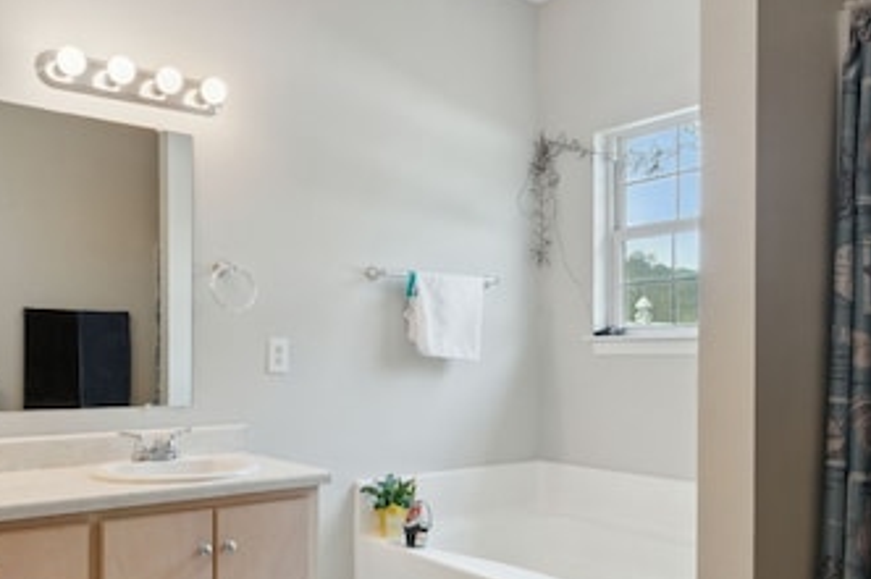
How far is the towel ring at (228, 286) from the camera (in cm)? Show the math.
Endpoints: (205, 287), (258, 287)
True size ~ 18.0 cm
Size in the image = 258 - 205 = 53 px
Focal length ~ 780 px
Depth = focal length * true size / size in the image = 780 * 18.0 / 53 = 264.9 cm
